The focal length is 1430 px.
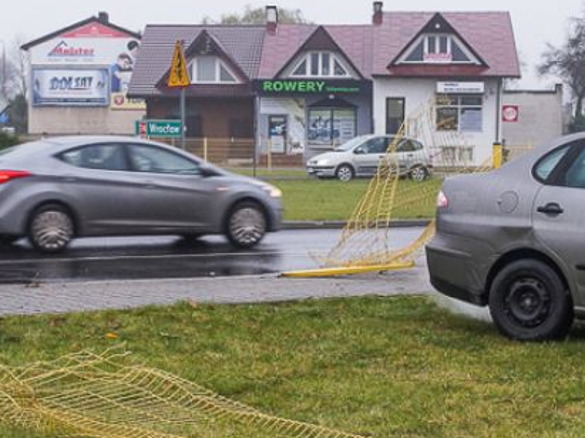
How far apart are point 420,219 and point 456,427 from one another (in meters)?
12.8

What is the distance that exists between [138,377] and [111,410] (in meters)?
0.93

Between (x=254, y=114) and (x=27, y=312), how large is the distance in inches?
2228

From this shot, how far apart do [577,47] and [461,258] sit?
64333 mm

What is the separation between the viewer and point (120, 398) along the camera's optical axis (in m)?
7.41

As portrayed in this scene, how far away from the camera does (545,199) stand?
9.52m

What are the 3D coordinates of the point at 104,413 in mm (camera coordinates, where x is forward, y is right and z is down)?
(6985, -922, 954)

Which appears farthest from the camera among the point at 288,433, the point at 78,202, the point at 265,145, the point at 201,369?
the point at 265,145

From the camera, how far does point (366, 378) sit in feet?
26.8

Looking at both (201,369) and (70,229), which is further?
(70,229)

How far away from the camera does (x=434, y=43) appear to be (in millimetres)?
65519

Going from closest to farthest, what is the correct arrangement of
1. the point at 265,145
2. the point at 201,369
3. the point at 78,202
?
the point at 201,369, the point at 78,202, the point at 265,145

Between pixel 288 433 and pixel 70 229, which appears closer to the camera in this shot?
pixel 288 433

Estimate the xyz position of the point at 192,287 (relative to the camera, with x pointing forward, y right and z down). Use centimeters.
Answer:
(1280, -89, 62)

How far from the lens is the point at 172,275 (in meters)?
14.6

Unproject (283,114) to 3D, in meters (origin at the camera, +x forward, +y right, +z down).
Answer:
(66.81, -0.40, -4.84)

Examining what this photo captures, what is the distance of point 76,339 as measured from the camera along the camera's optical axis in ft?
31.2

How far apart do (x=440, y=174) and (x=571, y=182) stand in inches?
212

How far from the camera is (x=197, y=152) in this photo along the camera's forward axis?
4883 cm

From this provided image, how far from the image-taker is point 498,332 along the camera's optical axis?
32.3 ft

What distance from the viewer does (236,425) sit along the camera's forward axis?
270 inches

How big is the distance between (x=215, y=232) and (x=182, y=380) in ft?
34.3

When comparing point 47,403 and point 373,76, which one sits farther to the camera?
point 373,76
